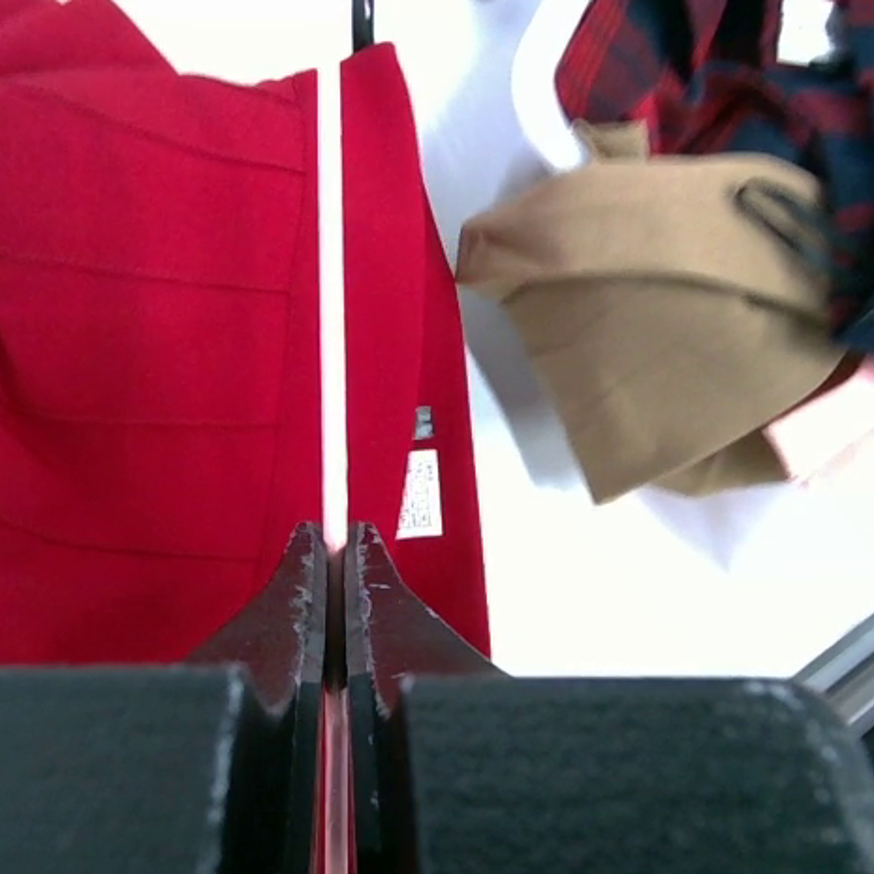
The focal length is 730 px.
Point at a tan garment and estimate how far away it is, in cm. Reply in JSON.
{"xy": [671, 327], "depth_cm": 22.8}
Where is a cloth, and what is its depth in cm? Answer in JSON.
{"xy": [29, 273], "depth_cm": 22.9}
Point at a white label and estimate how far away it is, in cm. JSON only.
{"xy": [421, 474], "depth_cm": 26.3}
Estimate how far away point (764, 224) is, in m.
0.215
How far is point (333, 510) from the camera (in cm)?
12.3
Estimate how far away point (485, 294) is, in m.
0.252
